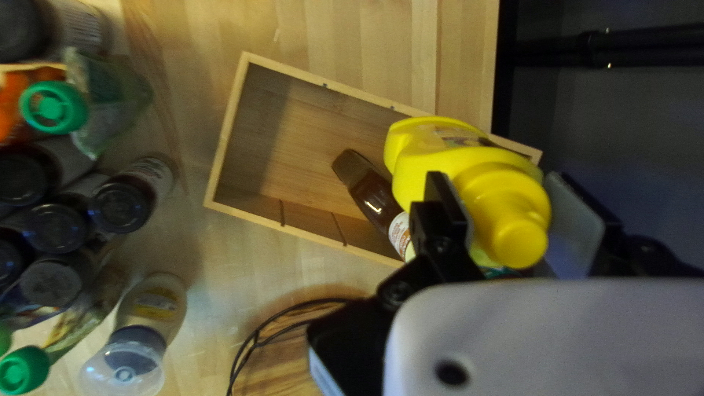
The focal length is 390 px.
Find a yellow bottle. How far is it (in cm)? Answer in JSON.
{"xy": [485, 183], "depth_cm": 14.7}
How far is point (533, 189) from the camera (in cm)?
14.4
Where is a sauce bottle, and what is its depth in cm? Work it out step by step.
Pixel: (125, 200)
Edges: (114, 175), (149, 216)
Span in the image = √((149 − 114)² + (216 − 175)²) = 54 px
Physical span ≈ 4.2 cm
Depth = focal length × physical span / span in the image = 390 × 4.2 / 54 = 30.3 cm
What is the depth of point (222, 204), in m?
0.358
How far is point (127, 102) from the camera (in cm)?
32.4
